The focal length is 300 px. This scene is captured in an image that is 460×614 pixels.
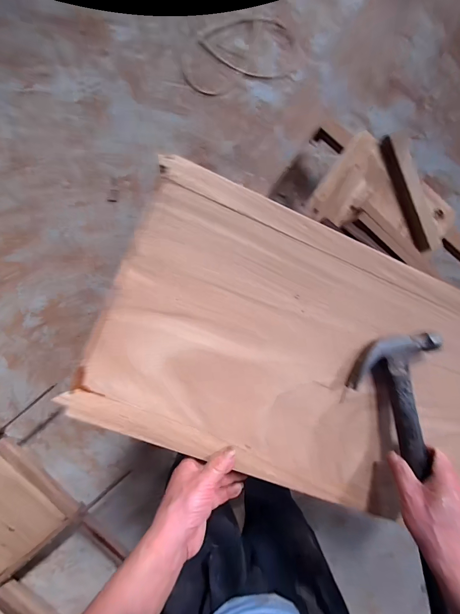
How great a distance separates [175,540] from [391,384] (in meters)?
0.32

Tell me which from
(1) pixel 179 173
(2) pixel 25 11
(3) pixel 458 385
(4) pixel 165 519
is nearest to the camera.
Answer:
(4) pixel 165 519

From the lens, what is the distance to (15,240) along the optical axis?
1031mm

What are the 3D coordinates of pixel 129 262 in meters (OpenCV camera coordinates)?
(-0.123, -0.054, 0.373)

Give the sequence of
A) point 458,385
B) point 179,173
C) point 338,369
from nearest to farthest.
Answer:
point 179,173 < point 338,369 < point 458,385

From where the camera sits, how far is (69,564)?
3.436 ft

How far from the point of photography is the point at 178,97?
3.571ft

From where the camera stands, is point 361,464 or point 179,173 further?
point 361,464

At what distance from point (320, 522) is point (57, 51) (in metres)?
2.02

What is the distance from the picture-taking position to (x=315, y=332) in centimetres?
41.3

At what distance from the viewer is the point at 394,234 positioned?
942 millimetres

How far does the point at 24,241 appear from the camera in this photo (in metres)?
1.04

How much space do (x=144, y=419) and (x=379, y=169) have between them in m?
1.03

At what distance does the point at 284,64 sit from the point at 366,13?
0.983 feet

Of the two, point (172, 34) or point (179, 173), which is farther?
point (172, 34)

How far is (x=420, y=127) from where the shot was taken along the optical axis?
1.21 meters

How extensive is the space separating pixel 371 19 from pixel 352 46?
85 mm

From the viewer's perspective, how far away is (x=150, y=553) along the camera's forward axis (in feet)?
1.02

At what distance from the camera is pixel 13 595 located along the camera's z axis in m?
0.96

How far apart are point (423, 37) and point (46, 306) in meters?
1.64

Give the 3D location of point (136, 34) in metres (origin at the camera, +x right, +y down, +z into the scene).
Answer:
(-0.314, -0.912, 1.014)

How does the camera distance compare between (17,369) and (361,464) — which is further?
(17,369)

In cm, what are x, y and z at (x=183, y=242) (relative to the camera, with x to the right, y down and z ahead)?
(-5.9, -8.2, 38.1)
